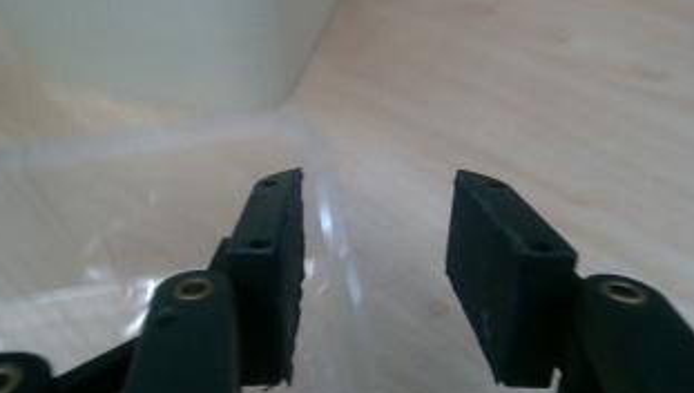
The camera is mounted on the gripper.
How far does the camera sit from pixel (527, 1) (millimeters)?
About 279 mm
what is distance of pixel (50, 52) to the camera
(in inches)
About 8.7 in
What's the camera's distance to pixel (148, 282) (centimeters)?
About 18.2 cm
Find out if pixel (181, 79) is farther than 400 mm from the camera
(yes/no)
No
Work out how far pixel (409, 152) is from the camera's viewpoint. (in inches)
About 8.6 in
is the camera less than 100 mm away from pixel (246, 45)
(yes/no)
No
